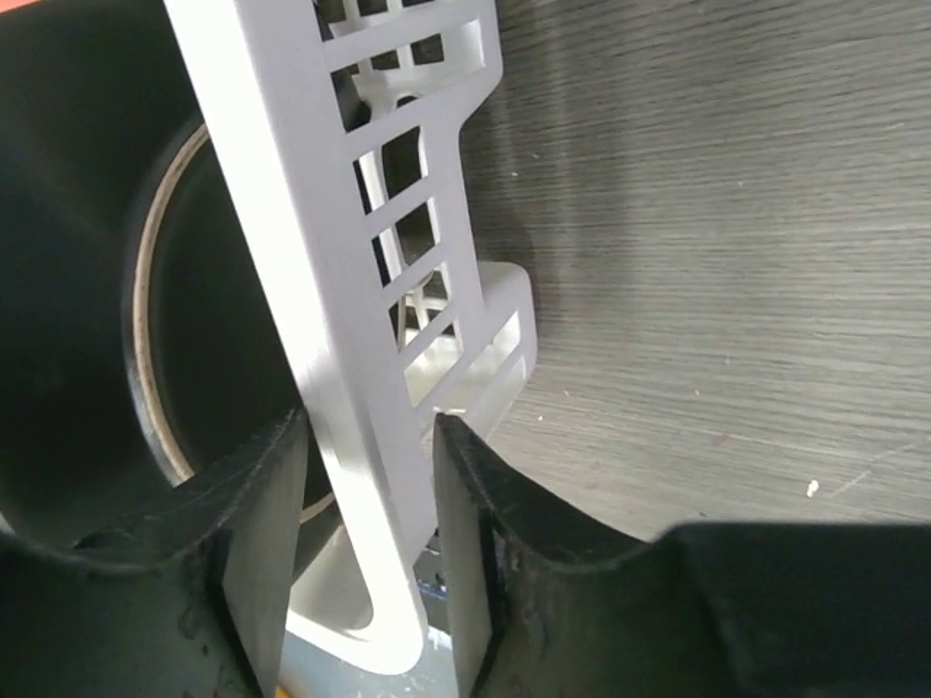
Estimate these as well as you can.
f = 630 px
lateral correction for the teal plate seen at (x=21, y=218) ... left
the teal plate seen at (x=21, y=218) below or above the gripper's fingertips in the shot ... above
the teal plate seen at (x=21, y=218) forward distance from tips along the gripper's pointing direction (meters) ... 0.015
